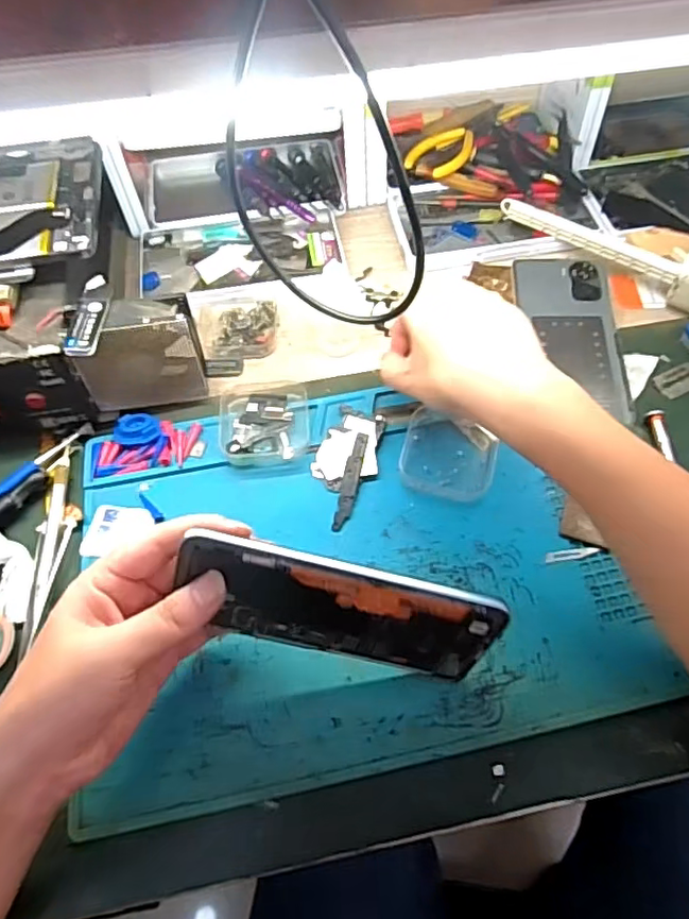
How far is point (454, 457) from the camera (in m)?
0.43
